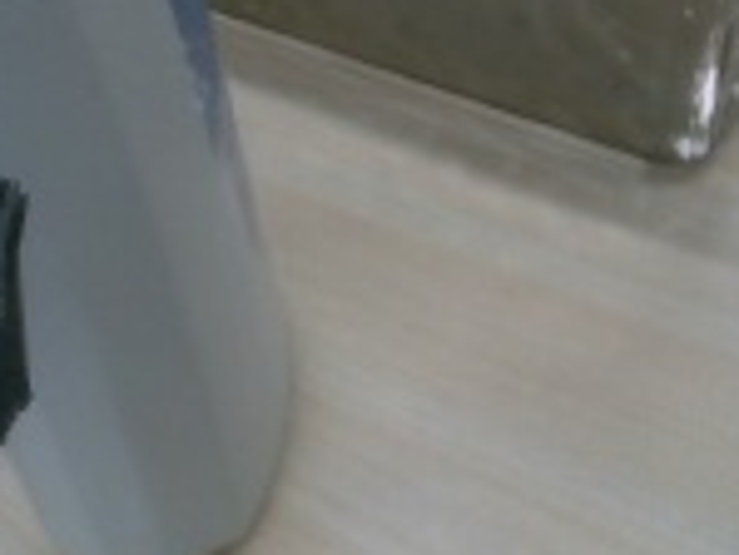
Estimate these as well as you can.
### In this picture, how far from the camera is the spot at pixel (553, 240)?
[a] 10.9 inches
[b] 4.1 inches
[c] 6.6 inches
[a]

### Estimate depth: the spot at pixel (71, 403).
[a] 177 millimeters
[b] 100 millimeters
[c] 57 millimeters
[a]

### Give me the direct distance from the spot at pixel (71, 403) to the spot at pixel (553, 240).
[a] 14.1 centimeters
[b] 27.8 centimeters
[a]

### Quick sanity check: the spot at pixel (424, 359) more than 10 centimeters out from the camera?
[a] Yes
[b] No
[a]

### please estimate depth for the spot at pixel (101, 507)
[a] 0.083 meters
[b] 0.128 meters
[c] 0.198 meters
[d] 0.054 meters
[c]

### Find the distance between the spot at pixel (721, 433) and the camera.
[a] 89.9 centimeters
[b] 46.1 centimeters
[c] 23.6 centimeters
[c]

